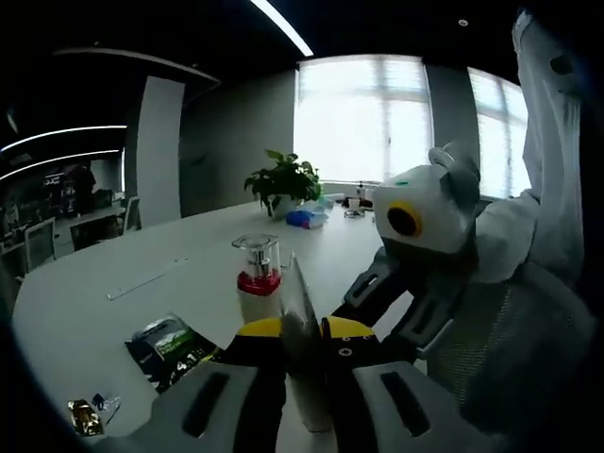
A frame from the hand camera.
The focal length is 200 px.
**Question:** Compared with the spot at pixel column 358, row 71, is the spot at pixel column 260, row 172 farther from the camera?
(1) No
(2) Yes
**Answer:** (1)

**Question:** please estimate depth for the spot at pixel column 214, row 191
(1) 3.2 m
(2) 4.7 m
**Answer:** (1)

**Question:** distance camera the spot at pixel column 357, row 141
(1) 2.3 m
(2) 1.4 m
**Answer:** (1)

